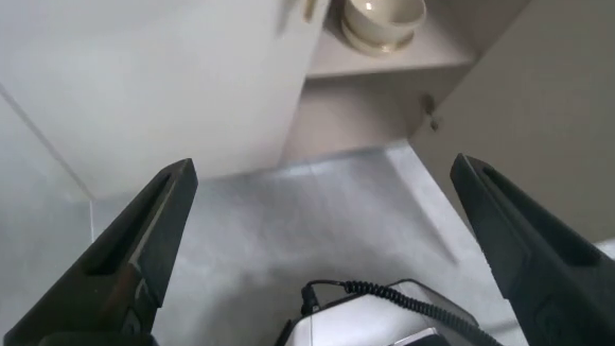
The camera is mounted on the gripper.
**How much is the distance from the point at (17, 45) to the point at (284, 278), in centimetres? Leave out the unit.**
64.1

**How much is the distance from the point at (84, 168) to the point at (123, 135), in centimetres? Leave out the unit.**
11.7

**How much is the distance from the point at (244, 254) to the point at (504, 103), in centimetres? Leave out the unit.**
63.0

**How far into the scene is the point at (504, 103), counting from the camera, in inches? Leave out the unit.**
26.4

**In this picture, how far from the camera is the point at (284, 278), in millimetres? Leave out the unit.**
806

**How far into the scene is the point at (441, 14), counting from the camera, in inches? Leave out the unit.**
29.2

